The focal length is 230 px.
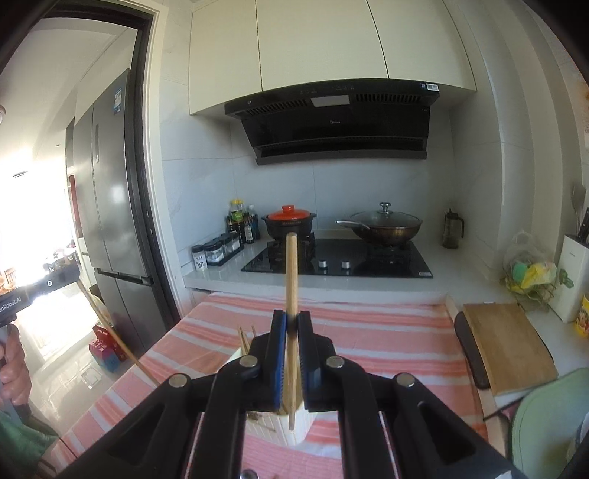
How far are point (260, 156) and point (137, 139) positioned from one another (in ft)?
2.121

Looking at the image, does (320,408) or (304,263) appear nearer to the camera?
(320,408)

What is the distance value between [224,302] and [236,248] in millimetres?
422

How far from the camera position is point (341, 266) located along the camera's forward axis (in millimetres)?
865

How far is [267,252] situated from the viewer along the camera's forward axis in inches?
42.85

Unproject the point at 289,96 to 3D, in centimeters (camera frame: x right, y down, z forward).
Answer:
(-1.7, -56.6, 77.2)

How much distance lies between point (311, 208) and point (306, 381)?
1.218 m

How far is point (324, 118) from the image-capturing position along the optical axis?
93.1cm

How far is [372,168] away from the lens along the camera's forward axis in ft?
3.628

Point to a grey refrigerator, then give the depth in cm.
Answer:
(108, 184), 82.9 cm

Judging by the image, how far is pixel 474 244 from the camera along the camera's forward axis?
2.515 feet

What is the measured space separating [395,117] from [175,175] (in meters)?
0.987

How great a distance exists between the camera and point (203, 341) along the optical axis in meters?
0.574

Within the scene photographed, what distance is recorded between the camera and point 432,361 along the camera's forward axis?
41.5 centimetres

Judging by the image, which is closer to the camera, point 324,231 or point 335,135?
point 335,135

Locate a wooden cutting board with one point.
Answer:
(510,344)

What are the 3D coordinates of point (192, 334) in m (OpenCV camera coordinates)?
(-0.311, 0.285, 0.602)

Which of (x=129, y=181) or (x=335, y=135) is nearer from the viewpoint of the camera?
(x=129, y=181)

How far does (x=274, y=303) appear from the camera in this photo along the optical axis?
0.757 meters
